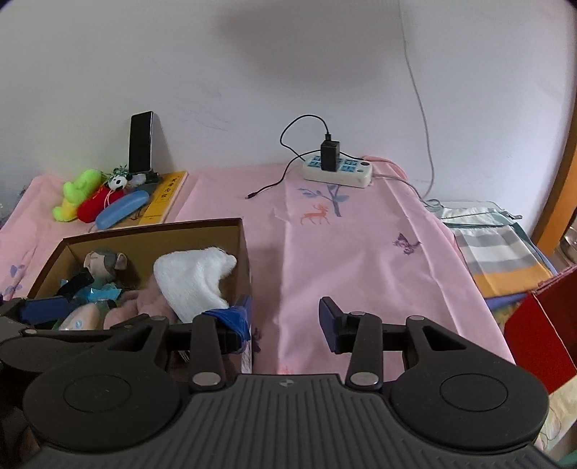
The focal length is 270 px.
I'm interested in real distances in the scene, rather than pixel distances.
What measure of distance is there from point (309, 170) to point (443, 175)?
18.43 inches

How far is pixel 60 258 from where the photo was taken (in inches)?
12.41

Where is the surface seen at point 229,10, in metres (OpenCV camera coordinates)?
(-0.135, -0.522, 0.447)

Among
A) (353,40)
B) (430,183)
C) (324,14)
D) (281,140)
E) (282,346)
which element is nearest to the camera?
(282,346)

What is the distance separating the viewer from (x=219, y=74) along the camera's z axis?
1.804 ft

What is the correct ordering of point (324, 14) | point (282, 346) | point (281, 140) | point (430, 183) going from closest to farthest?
point (282, 346)
point (324, 14)
point (281, 140)
point (430, 183)

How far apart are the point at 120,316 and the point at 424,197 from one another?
33.91 inches

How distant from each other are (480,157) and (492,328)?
67.3cm

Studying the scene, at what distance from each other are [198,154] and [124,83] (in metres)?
0.302

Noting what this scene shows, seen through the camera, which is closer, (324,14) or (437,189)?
(324,14)

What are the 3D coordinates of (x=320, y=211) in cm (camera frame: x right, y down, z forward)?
(6.6, -5.0, 53.6)

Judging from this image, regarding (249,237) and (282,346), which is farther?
(249,237)

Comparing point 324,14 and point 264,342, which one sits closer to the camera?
point 264,342

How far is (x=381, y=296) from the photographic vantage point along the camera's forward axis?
361mm

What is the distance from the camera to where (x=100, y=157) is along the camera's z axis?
25.05 inches

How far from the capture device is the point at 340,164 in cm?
62.9

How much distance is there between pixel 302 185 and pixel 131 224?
1.320 ft

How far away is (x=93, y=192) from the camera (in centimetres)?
62.4

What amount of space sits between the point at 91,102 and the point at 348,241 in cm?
75.9

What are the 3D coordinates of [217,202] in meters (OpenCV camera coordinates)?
(-0.155, -0.075, 0.582)

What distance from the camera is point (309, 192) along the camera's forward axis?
23.50 inches

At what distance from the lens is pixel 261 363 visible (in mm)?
293

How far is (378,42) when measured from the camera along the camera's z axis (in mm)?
509
